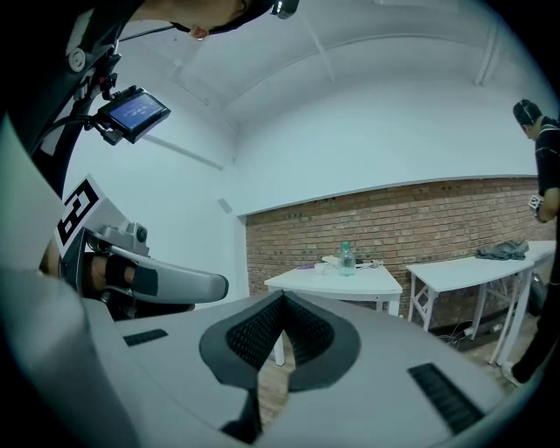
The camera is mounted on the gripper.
Input: Is the separation between the greenish bottle @ <346, 255> and the camera under 100 centimetres?
Output: yes
Input: What depth does the camera see the surface at <370, 189> at?
Output: around 99 centimetres
Input: What's the spatial distance between the greenish bottle @ <346, 255> and the surface at <305, 150>?
Output: around 111 centimetres
Input: need distance the surface at <234, 195> to the surface at <197, 219>
Output: around 60 centimetres
